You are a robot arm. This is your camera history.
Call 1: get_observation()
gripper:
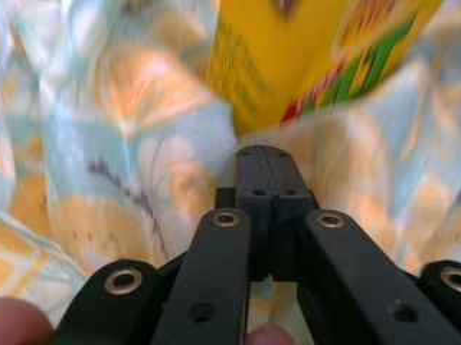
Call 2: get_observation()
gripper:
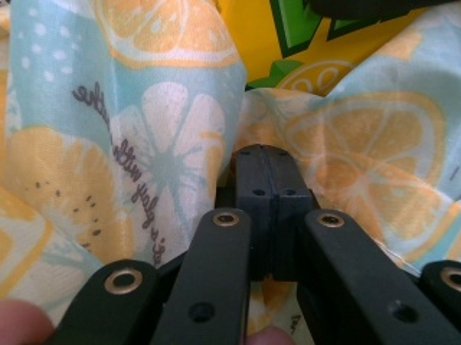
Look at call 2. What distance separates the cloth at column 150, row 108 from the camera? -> roughly 91 millimeters
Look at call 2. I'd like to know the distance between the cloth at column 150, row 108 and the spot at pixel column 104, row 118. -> roughly 13 millimeters
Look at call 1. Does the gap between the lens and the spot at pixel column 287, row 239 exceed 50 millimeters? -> yes
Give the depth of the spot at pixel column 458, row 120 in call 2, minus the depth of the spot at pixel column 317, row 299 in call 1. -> 24 millimeters
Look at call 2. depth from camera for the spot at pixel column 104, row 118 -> roughly 88 millimeters
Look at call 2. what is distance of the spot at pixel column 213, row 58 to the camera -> roughly 94 millimeters
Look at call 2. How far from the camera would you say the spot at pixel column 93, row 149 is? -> roughly 87 millimeters
